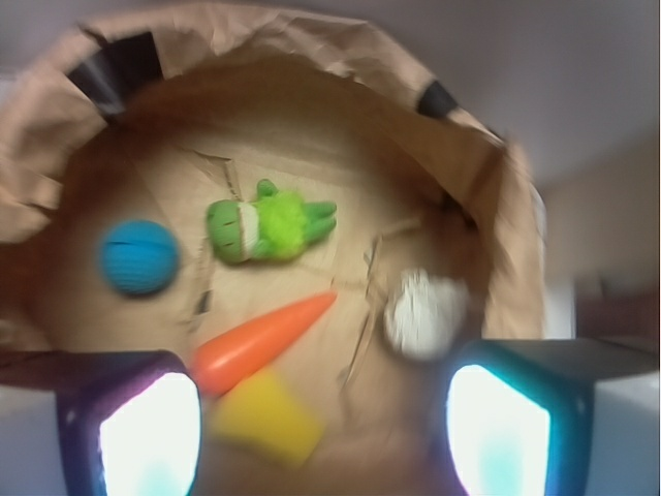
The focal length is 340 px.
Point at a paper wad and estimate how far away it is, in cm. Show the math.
Location: (423, 309)
Edges: (411, 359), (437, 277)
Span in the image = sqrt((437 - 411)^2 + (359 - 277)^2) = 86 px
Real span: about 4.9 cm
Distance from the camera = focal length * real span / span in the image = 340 * 4.9 / 86 = 19.4 cm
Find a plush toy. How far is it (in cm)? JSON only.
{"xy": [270, 226], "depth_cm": 20.2}
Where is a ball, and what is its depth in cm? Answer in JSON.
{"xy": [140, 256], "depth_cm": 17.9}
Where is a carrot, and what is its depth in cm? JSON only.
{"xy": [264, 339], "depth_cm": 20.2}
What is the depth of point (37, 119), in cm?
12.7
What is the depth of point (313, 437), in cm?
18.1
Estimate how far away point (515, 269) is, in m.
0.140
